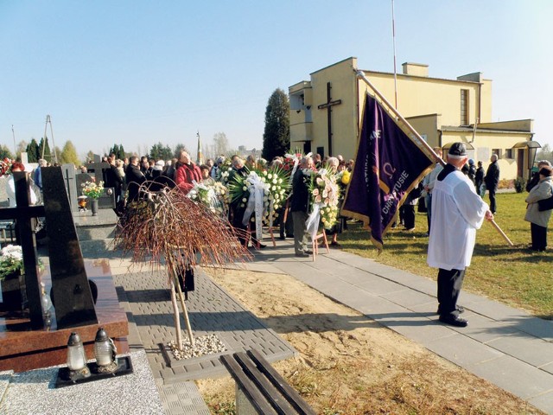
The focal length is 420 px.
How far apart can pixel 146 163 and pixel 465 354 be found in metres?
13.6

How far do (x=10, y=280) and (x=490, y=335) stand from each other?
5.15 metres

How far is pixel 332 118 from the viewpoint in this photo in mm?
33188

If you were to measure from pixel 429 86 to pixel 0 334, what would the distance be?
34.5 metres

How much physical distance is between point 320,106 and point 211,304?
29.8 meters

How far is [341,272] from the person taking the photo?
7.70 m

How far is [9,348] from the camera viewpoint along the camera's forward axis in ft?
11.3

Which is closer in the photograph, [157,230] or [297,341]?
[157,230]

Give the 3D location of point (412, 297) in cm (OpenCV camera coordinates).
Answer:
(200, 133, 622)

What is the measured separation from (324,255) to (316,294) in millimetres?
2645

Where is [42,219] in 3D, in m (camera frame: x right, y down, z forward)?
(-6.33, 0.32, 11.43)

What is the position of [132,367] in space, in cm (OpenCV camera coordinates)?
(-110, 122, 323)

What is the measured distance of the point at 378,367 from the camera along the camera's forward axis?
4207 mm

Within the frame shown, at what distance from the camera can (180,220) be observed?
12.9 feet

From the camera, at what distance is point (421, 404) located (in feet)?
11.6

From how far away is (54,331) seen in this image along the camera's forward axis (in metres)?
3.58

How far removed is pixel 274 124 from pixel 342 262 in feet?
143

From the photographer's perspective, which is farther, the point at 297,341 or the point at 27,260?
the point at 297,341

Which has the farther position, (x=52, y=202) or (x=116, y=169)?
(x=116, y=169)

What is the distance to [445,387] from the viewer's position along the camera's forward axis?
12.4 feet

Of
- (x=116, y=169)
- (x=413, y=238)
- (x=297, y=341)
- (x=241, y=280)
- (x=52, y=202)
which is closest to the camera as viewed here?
(x=52, y=202)

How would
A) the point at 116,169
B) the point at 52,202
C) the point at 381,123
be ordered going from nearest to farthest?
1. the point at 52,202
2. the point at 381,123
3. the point at 116,169

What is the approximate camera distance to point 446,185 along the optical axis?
516cm
